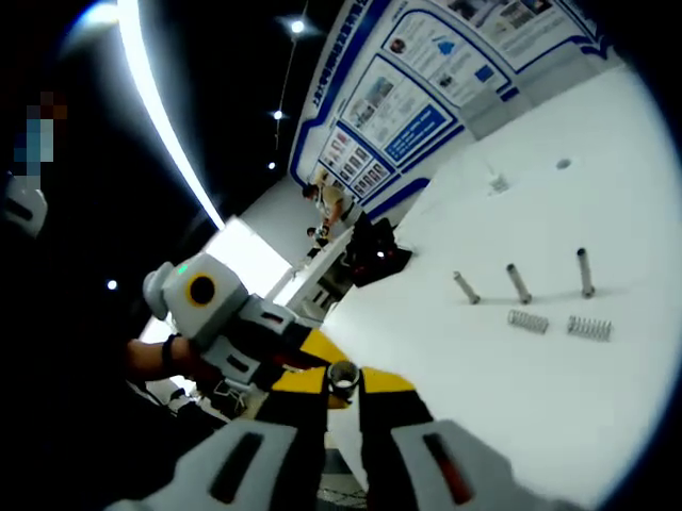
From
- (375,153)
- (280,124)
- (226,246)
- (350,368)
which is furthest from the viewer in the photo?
(226,246)

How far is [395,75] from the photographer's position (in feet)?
5.25

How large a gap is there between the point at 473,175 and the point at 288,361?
72.9 centimetres

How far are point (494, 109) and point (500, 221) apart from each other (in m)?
1.65

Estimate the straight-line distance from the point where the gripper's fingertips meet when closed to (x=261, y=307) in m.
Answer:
0.10

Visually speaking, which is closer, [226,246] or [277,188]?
[226,246]

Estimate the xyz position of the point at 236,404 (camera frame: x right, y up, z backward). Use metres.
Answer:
(-1.787, -2.308, -2.828)

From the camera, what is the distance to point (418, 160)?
2425 millimetres

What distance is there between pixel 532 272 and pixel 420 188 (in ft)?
9.44

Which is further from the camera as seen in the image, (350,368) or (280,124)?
(280,124)

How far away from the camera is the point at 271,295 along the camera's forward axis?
4.21 meters

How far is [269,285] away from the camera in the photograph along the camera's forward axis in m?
4.26

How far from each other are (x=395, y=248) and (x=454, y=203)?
228mm

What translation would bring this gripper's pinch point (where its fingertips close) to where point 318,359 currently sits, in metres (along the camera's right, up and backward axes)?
(-0.022, -0.002, -0.014)

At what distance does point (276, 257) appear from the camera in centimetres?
439.8

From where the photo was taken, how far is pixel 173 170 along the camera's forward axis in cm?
224.9

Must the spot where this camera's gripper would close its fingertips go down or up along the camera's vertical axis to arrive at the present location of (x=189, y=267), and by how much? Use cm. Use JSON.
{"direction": "up", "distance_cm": 5.9}

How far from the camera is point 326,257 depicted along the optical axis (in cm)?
214.4

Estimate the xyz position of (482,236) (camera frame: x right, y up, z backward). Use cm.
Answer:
(25.9, 5.1, -36.3)

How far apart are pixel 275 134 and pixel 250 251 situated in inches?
93.44

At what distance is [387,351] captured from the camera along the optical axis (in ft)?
1.18

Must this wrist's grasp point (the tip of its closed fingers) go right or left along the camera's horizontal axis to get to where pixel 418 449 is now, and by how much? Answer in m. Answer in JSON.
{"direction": "right", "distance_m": 0.017}

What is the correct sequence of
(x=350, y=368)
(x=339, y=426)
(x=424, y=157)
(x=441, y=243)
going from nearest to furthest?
(x=350, y=368), (x=339, y=426), (x=441, y=243), (x=424, y=157)

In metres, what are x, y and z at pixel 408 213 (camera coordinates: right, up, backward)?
(0.267, 0.211, -0.895)

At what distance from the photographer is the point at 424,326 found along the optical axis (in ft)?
1.09

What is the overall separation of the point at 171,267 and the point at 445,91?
2.35 meters

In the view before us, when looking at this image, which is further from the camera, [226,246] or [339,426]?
[226,246]
